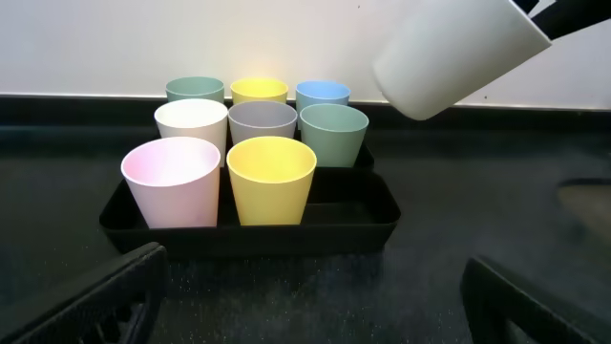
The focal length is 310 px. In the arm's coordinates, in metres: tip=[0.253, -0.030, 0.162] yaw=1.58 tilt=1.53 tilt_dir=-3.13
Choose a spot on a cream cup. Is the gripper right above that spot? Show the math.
Cream cup: pixel (449, 53)
Spot straight below the gripper: below the picture
Offset right in the picture ≈ 0.072 m
Offset up in the picture ≈ 0.123 m
Picture right, in the arm's axes = (cos(yaw), sin(yaw)) = (cos(1.58), sin(1.58)) = (-0.009, 1.000)
Picture up, in the arm's axes = (-sin(yaw), cos(yaw)) = (-1.000, -0.009)
Move = offset right * picture right + offset up * picture up = 0.072 * (-0.009, 1.000) + 0.123 * (-1.000, -0.009) = (-0.124, 0.071) m
Goal = tip + move = (0.253, -0.030) + (-0.124, 0.071) = (0.129, 0.041) m
Distance to move = sqrt((-0.124)^2 + 0.071^2) = 0.143 m
Lined up (within 0.02 m)? 0.143 >= 0.02, so no
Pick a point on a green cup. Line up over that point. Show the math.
Green cup: pixel (333, 133)
Spot straight below the gripper: below the picture
Offset right in the picture ≈ 0.022 m
Offset up in the picture ≈ 0.230 m
Picture right, in the arm's axes = (cos(yaw), sin(yaw)) = (cos(1.58), sin(1.58)) = (-0.009, 1.000)
Picture up, in the arm's axes = (-sin(yaw), cos(yaw)) = (-1.000, -0.009)
Move = offset right * picture right + offset up * picture up = 0.022 * (-0.009, 1.000) + 0.230 * (-1.000, -0.009) = (-0.230, 0.020) m
Goal = tip + move = (0.253, -0.030) + (-0.230, 0.020) = (0.023, -0.010) m
Distance to move = sqrt((-0.230)^2 + 0.020^2) = 0.231 m
Lined up before moving (within 0.02 m)? 0.231 >= 0.02, so no
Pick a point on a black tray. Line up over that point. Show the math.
Black tray: pixel (247, 234)
Spot straight below the gripper: below the picture
Offset right in the picture ≈ -0.046 m
Offset up in the picture ≈ 0.130 m
Picture right, in the arm's axes = (cos(yaw), sin(yaw)) = (cos(1.58), sin(1.58)) = (-0.009, 1.000)
Picture up, in the arm's axes = (-sin(yaw), cos(yaw)) = (-1.000, -0.009)
Move = offset right * picture right + offset up * picture up = -0.046 * (-0.009, 1.000) + 0.130 * (-1.000, -0.009) = (-0.130, -0.047) m
Goal = tip + move = (0.253, -0.030) + (-0.130, -0.047) = (0.123, -0.077) m
Distance to move = sqrt((-0.130)^2 + (-0.047)^2) = 0.138 m
Lined up before moving (within 0.02 m)? 0.138 >= 0.02, so no
